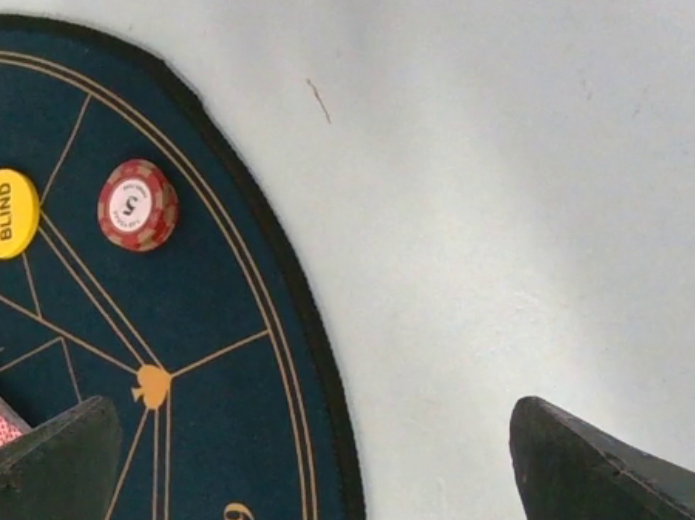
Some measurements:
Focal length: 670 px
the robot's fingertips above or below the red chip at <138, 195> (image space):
Below.
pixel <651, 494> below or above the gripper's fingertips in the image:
Below.
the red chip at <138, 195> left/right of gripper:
Left.
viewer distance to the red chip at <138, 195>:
0.32 m.
